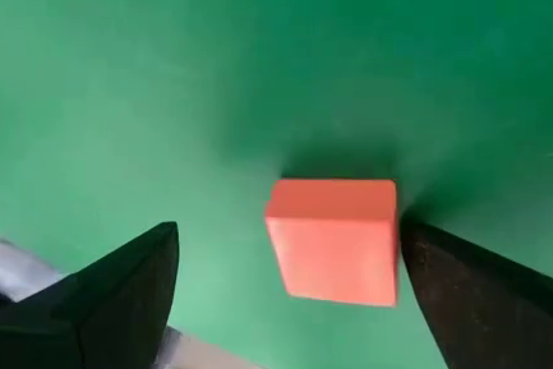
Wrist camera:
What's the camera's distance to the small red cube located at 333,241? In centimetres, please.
9.9 centimetres
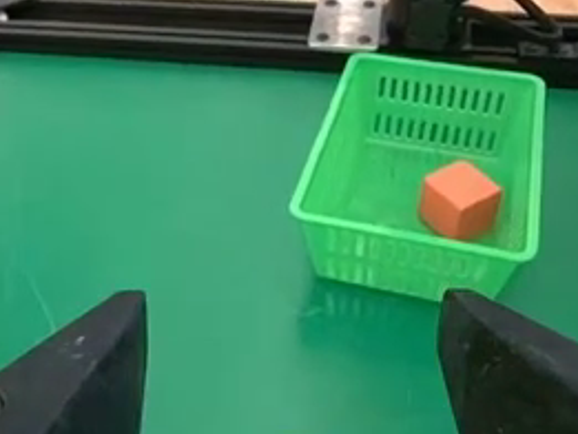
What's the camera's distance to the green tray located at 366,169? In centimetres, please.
44.0 centimetres
